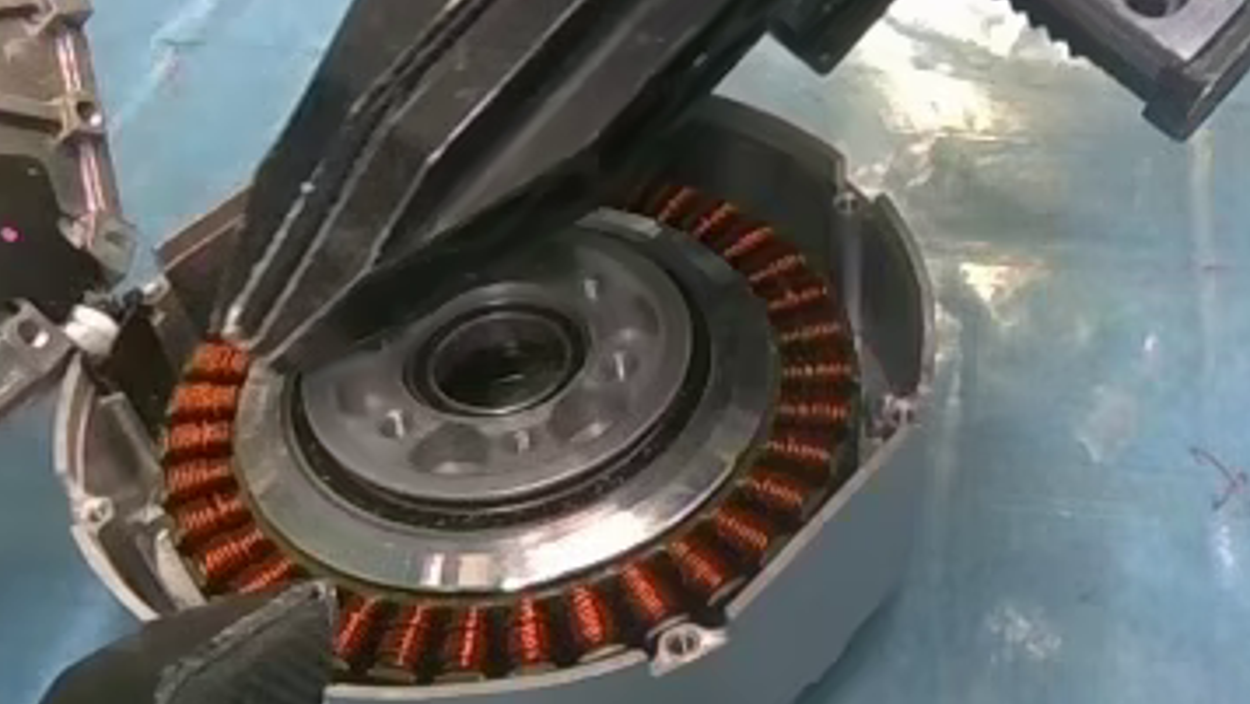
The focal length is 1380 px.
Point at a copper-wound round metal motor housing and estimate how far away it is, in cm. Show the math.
Location: (603, 502)
Endpoints: (100, 573), (919, 405)
Span in pixels = sqrt((919 - 100)^2 + (573 - 405)^2) = 836 px
Physical span ≈ 8.0 cm
Distance = focal length * physical span / span in pixels = 1380 * 8.0 / 836 = 13.2 cm
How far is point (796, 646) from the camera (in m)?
0.130
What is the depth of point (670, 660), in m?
0.117
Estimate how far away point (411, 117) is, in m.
0.133
